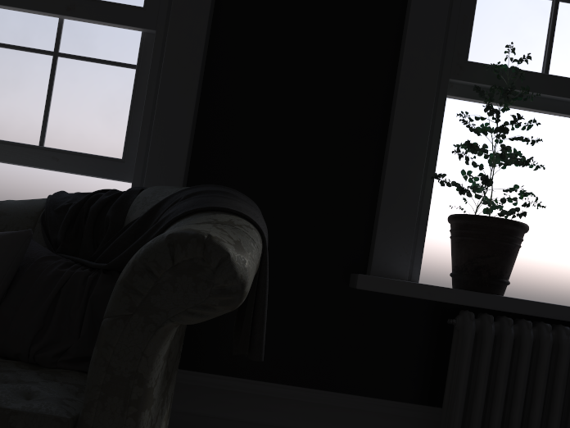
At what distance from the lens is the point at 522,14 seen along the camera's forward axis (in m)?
3.57

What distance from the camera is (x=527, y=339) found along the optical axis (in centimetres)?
315

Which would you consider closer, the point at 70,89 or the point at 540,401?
the point at 540,401

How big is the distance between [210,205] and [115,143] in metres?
1.43

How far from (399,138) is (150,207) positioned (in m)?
1.36

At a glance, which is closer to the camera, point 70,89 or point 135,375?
point 135,375

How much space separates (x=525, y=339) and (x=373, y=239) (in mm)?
830

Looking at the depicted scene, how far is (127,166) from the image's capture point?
3497 mm

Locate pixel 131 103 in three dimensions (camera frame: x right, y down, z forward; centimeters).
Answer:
(-73, -52, 352)

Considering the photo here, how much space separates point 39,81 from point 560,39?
99.2 inches

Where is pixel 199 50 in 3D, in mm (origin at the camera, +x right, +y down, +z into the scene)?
(-399, -761, 3461)

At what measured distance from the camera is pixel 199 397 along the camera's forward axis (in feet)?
11.3

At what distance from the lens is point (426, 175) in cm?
349

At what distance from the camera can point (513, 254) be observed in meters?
3.29

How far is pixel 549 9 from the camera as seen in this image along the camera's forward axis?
3572mm

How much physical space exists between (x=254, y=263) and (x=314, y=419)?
1.72 metres

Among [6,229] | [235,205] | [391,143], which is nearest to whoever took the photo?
[235,205]

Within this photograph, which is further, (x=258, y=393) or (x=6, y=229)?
(x=258, y=393)

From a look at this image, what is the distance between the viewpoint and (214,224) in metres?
2.06

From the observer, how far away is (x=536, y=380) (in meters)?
3.16

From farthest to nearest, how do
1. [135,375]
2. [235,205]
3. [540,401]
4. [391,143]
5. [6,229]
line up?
[391,143], [540,401], [6,229], [235,205], [135,375]

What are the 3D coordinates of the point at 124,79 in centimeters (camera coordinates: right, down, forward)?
(-77, -64, 356)

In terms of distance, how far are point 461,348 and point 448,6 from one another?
161 cm
